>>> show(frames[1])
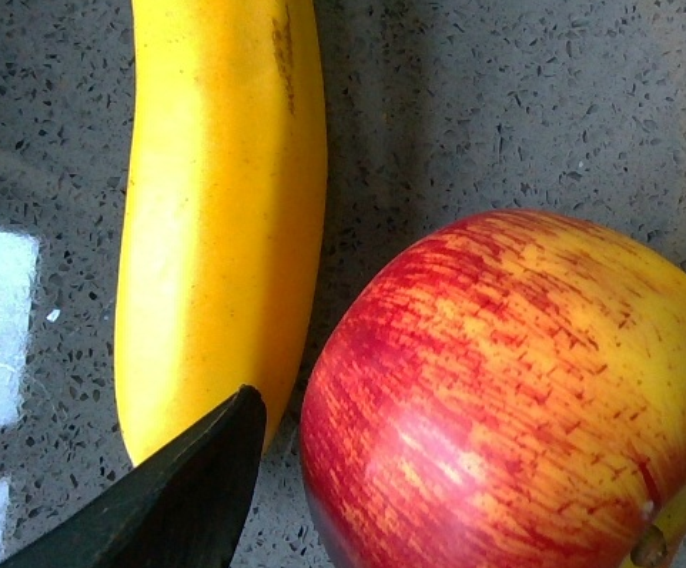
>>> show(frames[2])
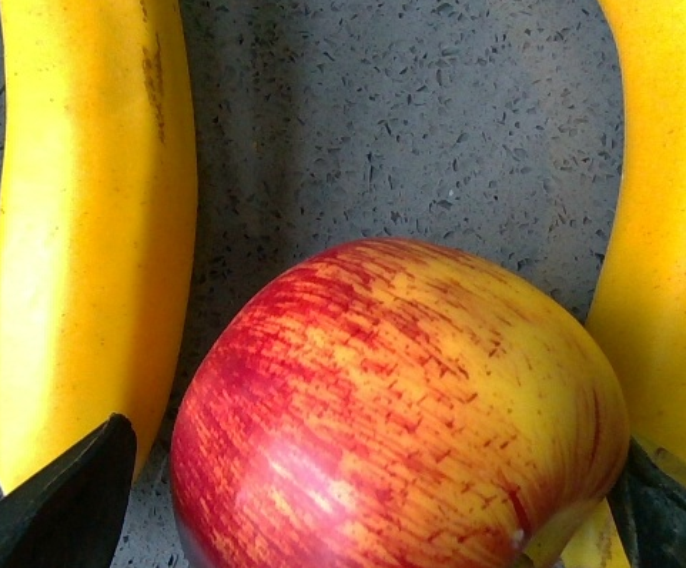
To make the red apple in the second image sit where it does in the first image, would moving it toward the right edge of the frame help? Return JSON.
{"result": "yes"}
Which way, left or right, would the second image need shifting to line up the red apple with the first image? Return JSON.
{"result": "right"}
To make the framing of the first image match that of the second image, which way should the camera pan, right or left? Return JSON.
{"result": "right"}
